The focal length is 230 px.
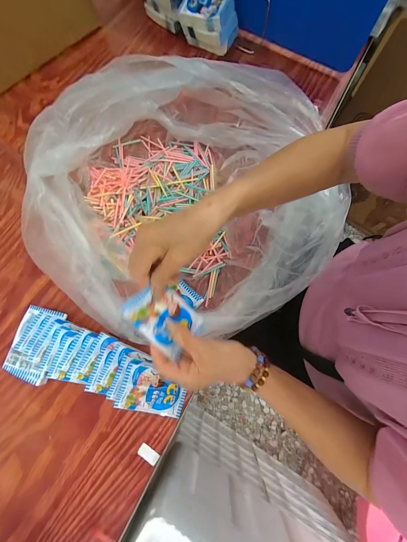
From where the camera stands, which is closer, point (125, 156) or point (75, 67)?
point (125, 156)

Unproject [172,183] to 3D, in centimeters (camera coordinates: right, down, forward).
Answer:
(-6.1, -17.0, 44.2)

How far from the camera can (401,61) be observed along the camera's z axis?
57.2 cm

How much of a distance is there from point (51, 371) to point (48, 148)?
32.8 centimetres

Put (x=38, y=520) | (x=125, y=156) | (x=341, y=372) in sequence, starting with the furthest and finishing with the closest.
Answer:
(x=125, y=156) → (x=38, y=520) → (x=341, y=372)

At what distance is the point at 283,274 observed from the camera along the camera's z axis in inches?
15.18

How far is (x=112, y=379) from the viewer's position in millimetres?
343

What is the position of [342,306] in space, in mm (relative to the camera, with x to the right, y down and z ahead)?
(191, 49, 311)

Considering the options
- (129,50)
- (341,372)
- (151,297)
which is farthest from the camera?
(129,50)

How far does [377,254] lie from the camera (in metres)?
0.276

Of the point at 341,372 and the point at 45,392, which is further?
the point at 45,392

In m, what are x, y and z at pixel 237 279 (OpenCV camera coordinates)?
(0.060, 0.015, 0.399)

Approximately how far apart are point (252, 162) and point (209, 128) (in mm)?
104

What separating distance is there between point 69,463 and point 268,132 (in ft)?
2.114

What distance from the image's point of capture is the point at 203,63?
35.7 centimetres

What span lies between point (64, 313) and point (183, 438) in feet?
1.645

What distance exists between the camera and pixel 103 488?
340 mm

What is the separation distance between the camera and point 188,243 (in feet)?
0.790

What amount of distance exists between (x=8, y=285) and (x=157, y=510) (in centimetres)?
44.6

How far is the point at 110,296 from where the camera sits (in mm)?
375

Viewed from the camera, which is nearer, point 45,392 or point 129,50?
point 45,392

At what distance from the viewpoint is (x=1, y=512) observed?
33.2cm

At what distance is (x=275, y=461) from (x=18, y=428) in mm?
886
